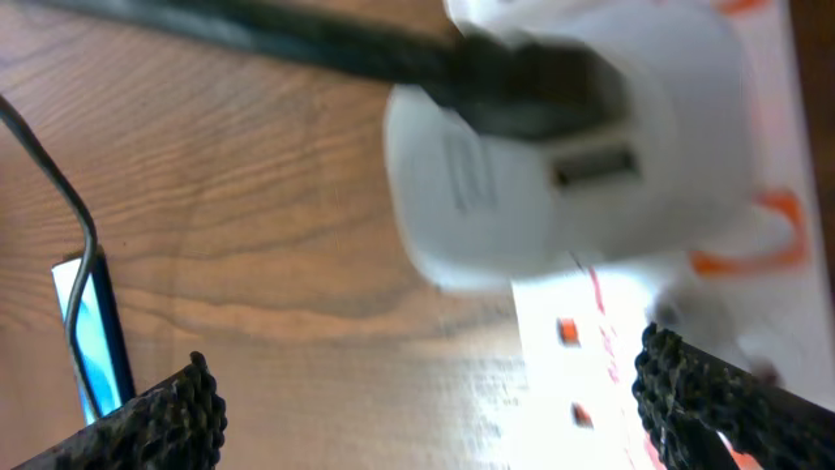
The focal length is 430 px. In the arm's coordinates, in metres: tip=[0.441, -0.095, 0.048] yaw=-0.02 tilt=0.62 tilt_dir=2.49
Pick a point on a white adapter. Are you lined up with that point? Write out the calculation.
White adapter: pixel (517, 209)
Going straight down, the gripper lands at: (500, 323)
Error right in the image ≈ 0.024 m
Error up in the image ≈ 0.040 m
Image right, in the arm's axes = (cos(yaw), sin(yaw)) = (cos(-0.02), sin(-0.02)) = (1.000, -0.020)
Image up, in the arm's axes = (-sin(yaw), cos(yaw)) = (0.020, 1.000)
Move = error right × image right + error up × image up = 0.024 × (1.000, -0.020) + 0.040 × (0.020, 1.000) = (0.025, 0.040) m
New position = tip + move = (0.441, -0.095) + (0.025, 0.040) = (0.466, -0.055) m
Length of the move = √(0.025² + 0.040²) = 0.047 m
Lined up (within 0.02 m)? 0.047 ≥ 0.02, so no
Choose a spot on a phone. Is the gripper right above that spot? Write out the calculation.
Phone: pixel (106, 364)
Going straight down, the gripper lands at: (500, 323)
Error right in the image ≈ -0.283 m
Error up in the image ≈ -0.073 m
Image right, in the arm's axes = (cos(yaw), sin(yaw)) = (cos(-0.02), sin(-0.02)) = (1.000, -0.020)
Image up, in the arm's axes = (-sin(yaw), cos(yaw)) = (0.020, 1.000)
Move = error right × image right + error up × image up = -0.283 × (1.000, -0.020) + (-0.073) × (0.020, 1.000) = (-0.284, -0.067) m
New position = tip + move = (0.441, -0.095) + (-0.284, -0.067) = (0.157, -0.162) m
Length of the move = √((-0.284)² + (-0.067)²) = 0.292 m
Lined up (within 0.02 m)? 0.292 ≥ 0.02, so no
